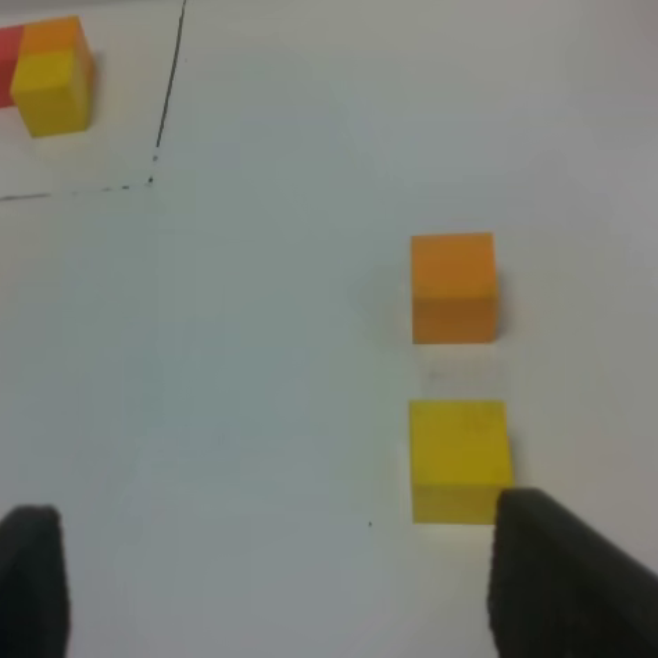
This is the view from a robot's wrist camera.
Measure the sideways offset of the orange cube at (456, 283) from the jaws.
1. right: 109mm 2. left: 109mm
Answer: 1. right: 109mm
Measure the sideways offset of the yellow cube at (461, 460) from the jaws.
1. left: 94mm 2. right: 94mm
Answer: 2. right: 94mm
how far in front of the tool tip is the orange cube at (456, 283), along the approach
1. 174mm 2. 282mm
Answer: 2. 282mm
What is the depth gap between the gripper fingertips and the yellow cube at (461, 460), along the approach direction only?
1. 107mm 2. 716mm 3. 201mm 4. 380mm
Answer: 3. 201mm
